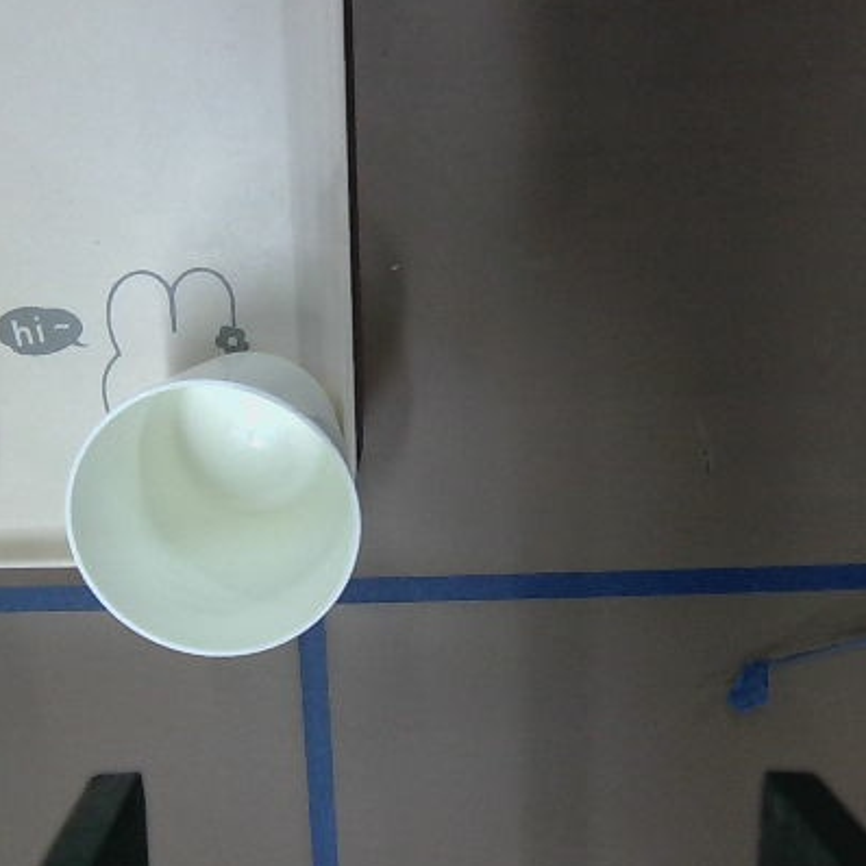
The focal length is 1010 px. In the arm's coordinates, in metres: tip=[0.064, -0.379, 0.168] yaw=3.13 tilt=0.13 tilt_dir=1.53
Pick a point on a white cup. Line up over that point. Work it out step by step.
White cup: pixel (216, 516)
Going straight down, the gripper lands at: (425, 461)
Error right in the picture: about -0.071 m
Error up in the picture: about -0.015 m
Picture right, in the arm's axes = (cos(yaw), sin(yaw)) = (cos(3.13), sin(3.13)) = (-1.000, 0.012)
Picture up, in the arm's axes = (-sin(yaw), cos(yaw)) = (-0.012, -1.000)
Move = error right * picture right + error up * picture up = -0.071 * (-1.000, 0.012) + (-0.015) * (-0.012, -1.000) = (0.071, 0.014) m
New position = tip + move = (0.064, -0.379) + (0.071, 0.014) = (0.135, -0.365) m
Distance to move = sqrt(0.071^2 + 0.014^2) = 0.072 m
Already lined up (within 0.02 m)? 0.072 >= 0.02, so no
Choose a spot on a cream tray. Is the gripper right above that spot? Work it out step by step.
Cream tray: pixel (120, 122)
Going straight down, the gripper lands at: (425, 461)
Error right in the picture: about -0.093 m
Error up in the picture: about 0.113 m
Picture right, in the arm's axes = (cos(yaw), sin(yaw)) = (cos(3.13), sin(3.13)) = (-1.000, 0.012)
Picture up, in the arm's axes = (-sin(yaw), cos(yaw)) = (-0.012, -1.000)
Move = error right * picture right + error up * picture up = -0.093 * (-1.000, 0.012) + 0.113 * (-0.012, -1.000) = (0.092, -0.114) m
New position = tip + move = (0.064, -0.379) + (0.092, -0.114) = (0.156, -0.493) m
Distance to move = sqrt(0.092^2 + (-0.114)^2) = 0.146 m
Lined up (within 0.02 m)? 0.146 >= 0.02, so no
